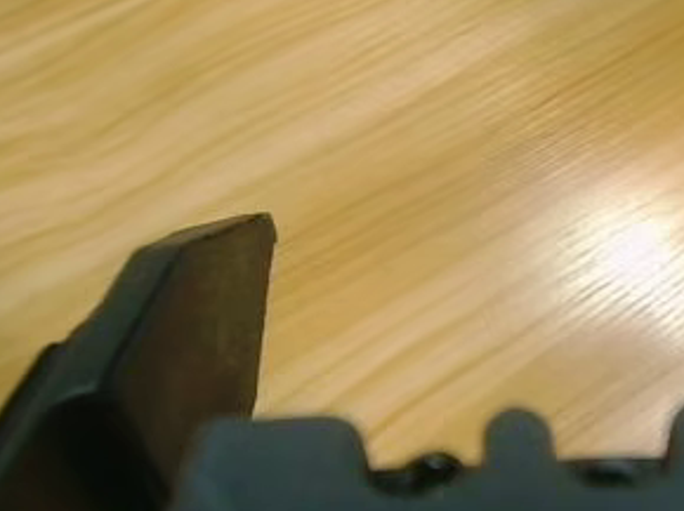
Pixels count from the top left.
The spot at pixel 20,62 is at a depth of 32 cm.
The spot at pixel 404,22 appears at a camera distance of 32 cm.
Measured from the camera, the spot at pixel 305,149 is 32 cm away.
